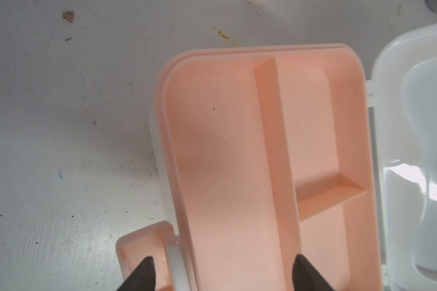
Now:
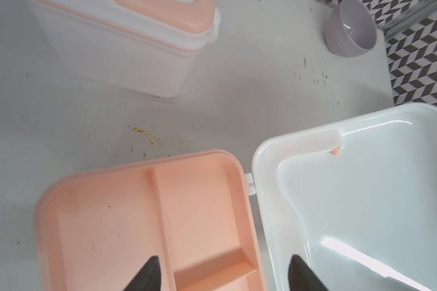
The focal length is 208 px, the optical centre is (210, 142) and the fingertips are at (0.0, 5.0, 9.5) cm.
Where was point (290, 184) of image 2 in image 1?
[415, 95]
